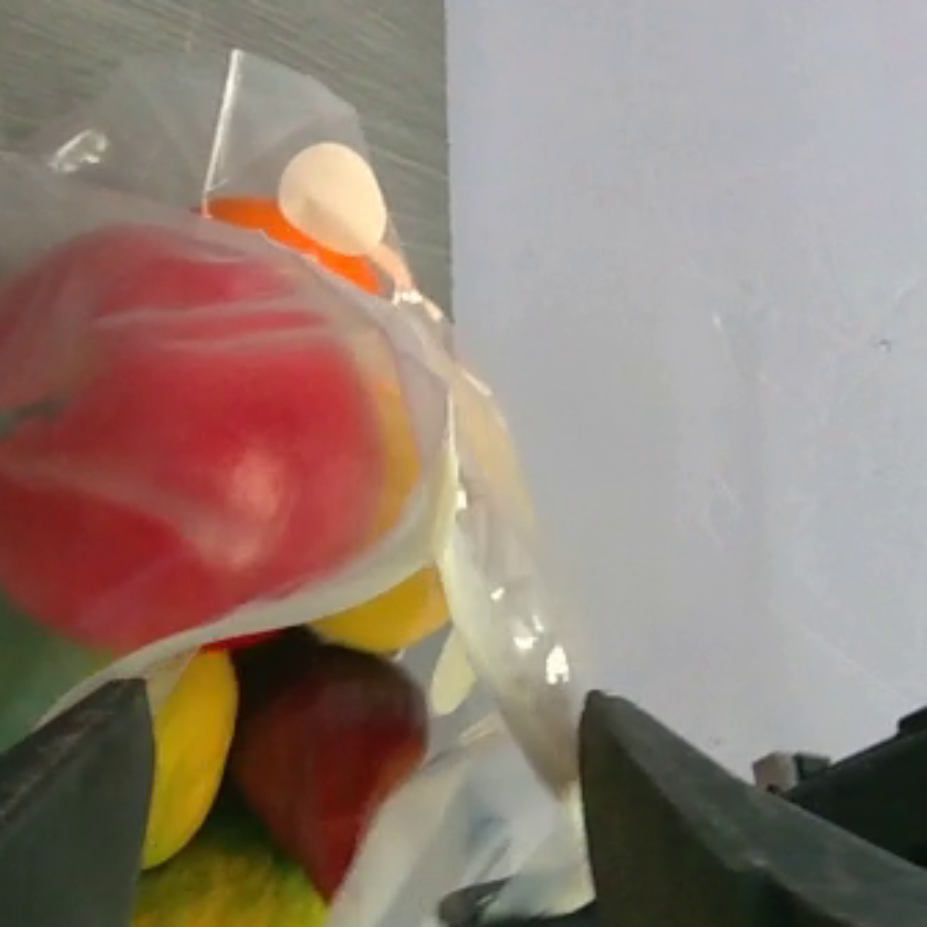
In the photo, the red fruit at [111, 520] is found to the left of the gripper.
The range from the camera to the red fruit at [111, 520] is 7 inches.
